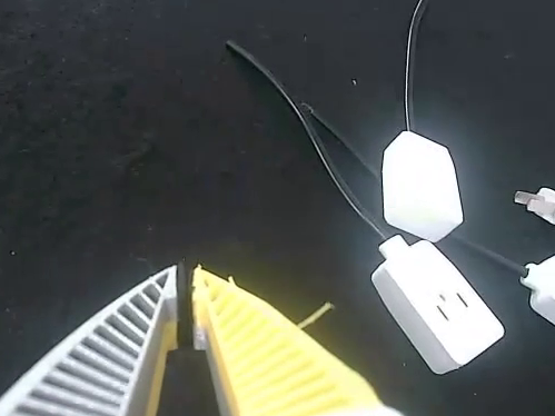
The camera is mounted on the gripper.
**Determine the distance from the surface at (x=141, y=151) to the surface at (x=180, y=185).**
about 2.2 centimetres

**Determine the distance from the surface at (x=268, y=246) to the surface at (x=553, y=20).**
about 29.5 centimetres

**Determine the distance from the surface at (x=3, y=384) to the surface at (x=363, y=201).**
about 16.1 centimetres

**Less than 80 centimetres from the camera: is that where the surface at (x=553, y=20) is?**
yes

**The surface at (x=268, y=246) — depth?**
about 21.1 centimetres

